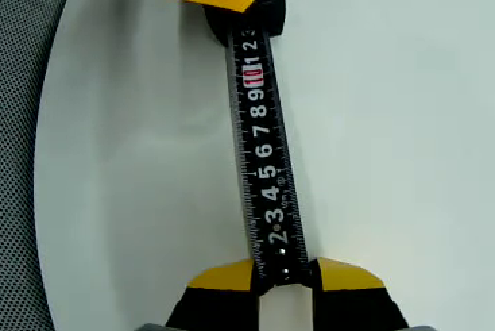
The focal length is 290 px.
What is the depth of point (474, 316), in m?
0.107
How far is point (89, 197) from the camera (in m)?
0.140
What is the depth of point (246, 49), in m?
0.142
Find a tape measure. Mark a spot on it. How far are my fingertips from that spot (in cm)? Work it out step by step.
Where the fingertips would meet: pixel (296, 257), depth ~ 12.5 cm
Tape measure: pixel (271, 210), depth ~ 11.8 cm
Forward = object depth - fingertip depth = 11.8 - 12.5 = -0.7 cm
Right of the fingertips ~ -1.1 cm
Down from the fingertips ~ -2.6 cm
Total distance = sqrt(forward**2 + right**2 + down**2) = sqrt((-0.7)**2 + (-1.1)**2 + (-2.6)**2) = 2.9 cm
